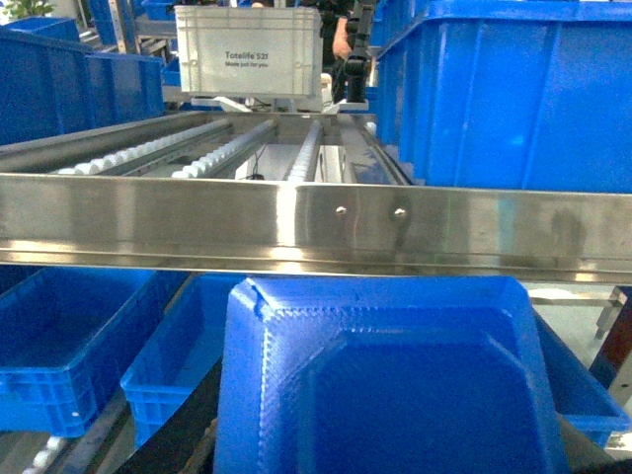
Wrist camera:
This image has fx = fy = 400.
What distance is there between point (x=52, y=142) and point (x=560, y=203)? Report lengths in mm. 689 millimeters
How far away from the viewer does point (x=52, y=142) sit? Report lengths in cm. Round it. 61 centimeters
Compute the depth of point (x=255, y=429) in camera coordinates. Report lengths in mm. 63 millimeters
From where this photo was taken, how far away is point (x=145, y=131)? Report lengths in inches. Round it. 34 inches
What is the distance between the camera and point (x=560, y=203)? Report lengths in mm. 368 millimeters
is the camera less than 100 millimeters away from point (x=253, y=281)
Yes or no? yes
